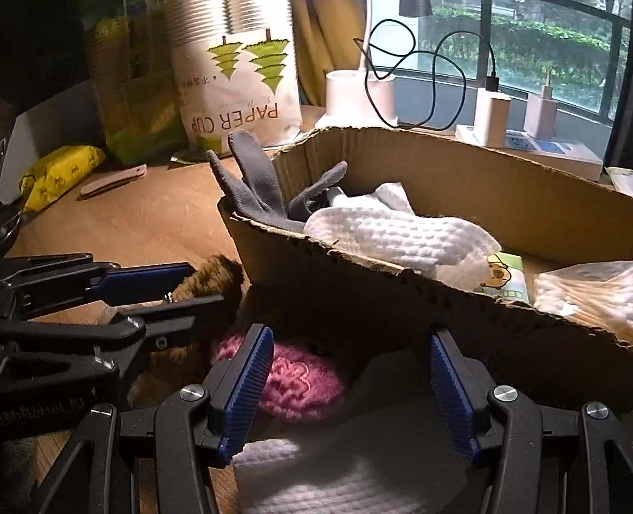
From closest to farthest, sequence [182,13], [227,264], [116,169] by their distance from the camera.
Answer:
[227,264] < [182,13] < [116,169]

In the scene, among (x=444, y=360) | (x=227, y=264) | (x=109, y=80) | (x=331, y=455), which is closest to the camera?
(x=444, y=360)

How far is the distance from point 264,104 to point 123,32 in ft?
0.698

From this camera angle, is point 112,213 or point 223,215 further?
point 112,213

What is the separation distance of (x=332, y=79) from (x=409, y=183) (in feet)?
0.752

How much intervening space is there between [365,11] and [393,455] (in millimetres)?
480

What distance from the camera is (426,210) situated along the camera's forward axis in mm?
238

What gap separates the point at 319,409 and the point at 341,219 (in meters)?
0.079

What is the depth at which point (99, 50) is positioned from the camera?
276 millimetres

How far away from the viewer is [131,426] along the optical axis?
69 millimetres

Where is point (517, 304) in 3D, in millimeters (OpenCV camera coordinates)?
(70, 18, 100)

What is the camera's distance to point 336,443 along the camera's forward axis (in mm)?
125

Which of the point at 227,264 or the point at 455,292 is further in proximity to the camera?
the point at 227,264

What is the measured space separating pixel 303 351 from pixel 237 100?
0.295 m

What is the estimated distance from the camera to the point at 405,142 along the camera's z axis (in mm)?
221

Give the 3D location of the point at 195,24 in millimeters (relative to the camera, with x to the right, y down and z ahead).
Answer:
(-135, -241, 266)

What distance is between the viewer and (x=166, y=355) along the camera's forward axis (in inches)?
5.30

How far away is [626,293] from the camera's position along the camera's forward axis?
10.8cm

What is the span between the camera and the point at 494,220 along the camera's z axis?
8.26 inches

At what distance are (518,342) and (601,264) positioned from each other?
0.293 feet

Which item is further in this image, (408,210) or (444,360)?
(408,210)

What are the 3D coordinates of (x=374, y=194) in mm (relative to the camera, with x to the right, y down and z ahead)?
(43, -47, 239)

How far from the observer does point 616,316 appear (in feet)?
0.339
